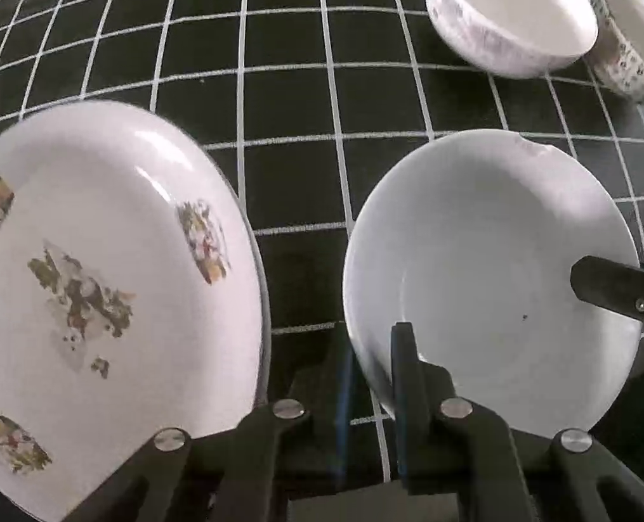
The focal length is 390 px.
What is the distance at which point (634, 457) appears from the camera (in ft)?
0.558

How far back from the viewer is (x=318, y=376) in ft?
0.310

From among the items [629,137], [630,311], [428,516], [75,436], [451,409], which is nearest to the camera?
[451,409]

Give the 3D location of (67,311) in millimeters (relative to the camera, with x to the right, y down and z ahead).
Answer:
(-115, 25, 147)

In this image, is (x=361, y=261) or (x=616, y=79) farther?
(x=616, y=79)

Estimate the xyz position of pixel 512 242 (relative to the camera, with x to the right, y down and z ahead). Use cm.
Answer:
(7.5, -0.7, 14.1)

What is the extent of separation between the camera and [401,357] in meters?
0.098

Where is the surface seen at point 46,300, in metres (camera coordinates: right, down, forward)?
(-0.128, 0.021, 0.146)

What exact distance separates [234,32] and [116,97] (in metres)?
0.080

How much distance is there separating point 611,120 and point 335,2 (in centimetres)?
21.7

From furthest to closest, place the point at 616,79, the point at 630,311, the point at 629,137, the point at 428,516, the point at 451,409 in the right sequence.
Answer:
1. the point at 428,516
2. the point at 629,137
3. the point at 616,79
4. the point at 630,311
5. the point at 451,409

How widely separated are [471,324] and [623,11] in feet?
0.935

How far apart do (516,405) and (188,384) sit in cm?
13.0

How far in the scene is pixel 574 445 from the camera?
0.194ft

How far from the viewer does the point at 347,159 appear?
192 mm

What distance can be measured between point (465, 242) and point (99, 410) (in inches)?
6.64

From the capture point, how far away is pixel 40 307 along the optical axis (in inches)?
5.73

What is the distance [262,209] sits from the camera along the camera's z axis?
0.606 feet

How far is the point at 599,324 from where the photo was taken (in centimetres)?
12.7

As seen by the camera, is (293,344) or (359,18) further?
(359,18)

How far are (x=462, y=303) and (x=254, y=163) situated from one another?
4.66 inches

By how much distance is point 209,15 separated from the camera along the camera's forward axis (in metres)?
0.202
